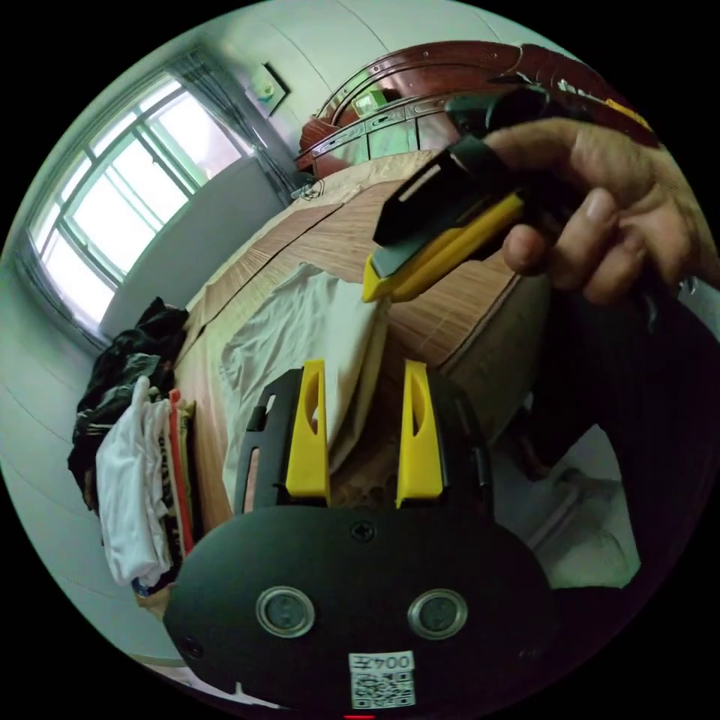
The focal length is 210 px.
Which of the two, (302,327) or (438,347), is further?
(302,327)

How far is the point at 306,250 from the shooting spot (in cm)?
63.4

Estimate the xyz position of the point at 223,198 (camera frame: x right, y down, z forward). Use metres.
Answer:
(-1.509, -1.783, 1.503)

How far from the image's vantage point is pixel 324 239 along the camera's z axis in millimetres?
616

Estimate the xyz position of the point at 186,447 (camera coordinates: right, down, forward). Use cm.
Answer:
(-42.1, 19.2, 36.9)

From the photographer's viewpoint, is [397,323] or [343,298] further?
[343,298]

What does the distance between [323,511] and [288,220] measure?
151.7cm

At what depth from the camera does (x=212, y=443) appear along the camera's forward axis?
13.72 inches

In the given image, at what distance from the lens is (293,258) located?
64.3 centimetres

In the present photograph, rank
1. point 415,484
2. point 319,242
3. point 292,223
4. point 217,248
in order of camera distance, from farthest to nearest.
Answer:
point 217,248 > point 292,223 > point 319,242 > point 415,484

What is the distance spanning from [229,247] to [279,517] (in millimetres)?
2662

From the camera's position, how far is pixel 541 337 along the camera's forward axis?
0.871 feet

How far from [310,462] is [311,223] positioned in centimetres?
102.4

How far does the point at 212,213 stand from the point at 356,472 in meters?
2.699

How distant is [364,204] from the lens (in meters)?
0.672

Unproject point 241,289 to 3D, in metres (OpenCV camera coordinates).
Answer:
(-0.508, -0.315, 0.747)

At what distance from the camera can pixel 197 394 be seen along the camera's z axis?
0.490 metres

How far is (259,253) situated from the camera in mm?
933

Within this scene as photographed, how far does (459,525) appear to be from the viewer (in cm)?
4.5

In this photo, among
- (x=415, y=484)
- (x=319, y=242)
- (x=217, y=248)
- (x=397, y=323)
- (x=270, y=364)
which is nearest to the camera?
(x=415, y=484)

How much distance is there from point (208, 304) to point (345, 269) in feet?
2.923

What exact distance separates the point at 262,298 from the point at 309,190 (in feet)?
4.450

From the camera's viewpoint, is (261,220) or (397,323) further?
(261,220)
